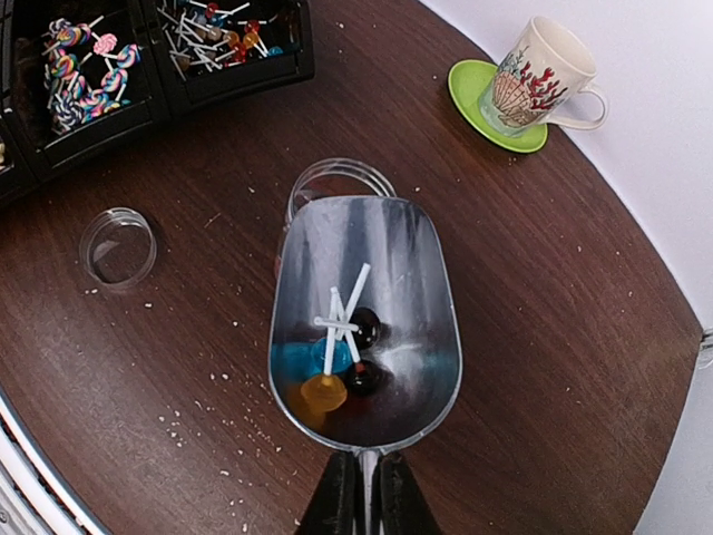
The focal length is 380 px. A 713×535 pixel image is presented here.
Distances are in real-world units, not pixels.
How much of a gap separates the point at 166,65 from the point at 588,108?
0.532 meters

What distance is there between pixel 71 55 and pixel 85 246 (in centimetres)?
17.6

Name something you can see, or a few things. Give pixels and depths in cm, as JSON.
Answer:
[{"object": "metal scoop", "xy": [384, 256], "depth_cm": 14.8}]

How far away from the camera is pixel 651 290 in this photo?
444mm

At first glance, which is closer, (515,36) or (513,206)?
(513,206)

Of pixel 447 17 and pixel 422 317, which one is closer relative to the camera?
pixel 422 317

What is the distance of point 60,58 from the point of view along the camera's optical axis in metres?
0.224

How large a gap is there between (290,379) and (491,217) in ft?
1.084

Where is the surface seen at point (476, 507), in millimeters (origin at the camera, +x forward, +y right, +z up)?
(284, 104, -220)

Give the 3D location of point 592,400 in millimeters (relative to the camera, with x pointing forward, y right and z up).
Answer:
(354, 260, -153)

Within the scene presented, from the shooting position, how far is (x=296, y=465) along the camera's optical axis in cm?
25.9

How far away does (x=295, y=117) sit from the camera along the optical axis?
0.356 metres

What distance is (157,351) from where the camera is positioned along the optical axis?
256 mm

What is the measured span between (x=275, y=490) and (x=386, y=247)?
0.715ft

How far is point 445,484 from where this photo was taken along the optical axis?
285 millimetres

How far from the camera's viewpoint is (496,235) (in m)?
0.380

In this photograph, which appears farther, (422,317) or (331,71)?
(331,71)

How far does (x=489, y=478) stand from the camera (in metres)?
0.296
